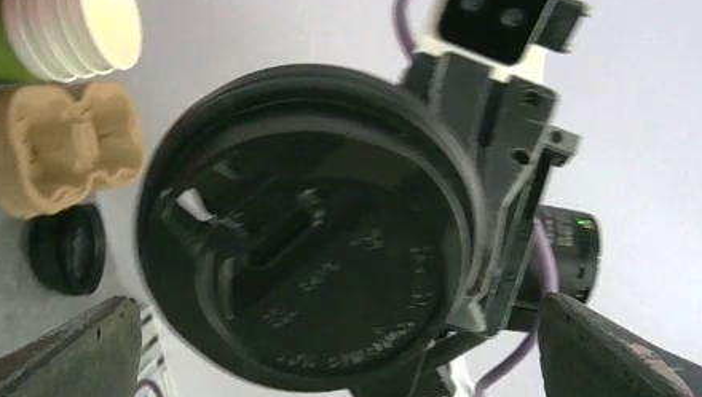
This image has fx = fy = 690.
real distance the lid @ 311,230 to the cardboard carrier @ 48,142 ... 523 mm
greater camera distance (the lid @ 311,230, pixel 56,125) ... Pixel 56,125
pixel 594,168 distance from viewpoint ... 751 mm
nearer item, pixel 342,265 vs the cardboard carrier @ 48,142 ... Pixel 342,265
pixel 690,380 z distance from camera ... 95 mm
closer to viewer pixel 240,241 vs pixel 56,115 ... Pixel 240,241
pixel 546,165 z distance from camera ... 296 mm
